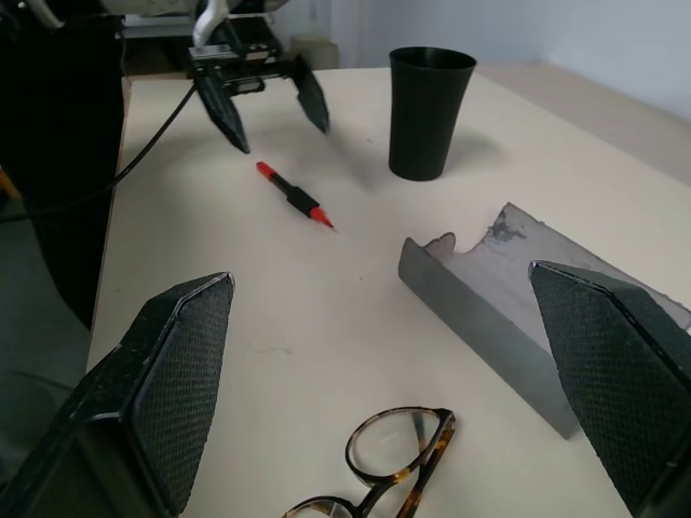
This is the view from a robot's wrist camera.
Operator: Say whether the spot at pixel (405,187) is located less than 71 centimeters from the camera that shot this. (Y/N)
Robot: Y.
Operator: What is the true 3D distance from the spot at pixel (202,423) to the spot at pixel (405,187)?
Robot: 37.4 centimeters.
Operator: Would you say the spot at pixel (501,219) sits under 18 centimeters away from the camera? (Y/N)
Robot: N.
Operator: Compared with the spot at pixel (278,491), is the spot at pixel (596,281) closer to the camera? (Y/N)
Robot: Y.
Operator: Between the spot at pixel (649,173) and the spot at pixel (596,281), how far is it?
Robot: 50.4 centimeters.
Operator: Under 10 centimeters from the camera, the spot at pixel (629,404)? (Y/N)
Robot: Y.
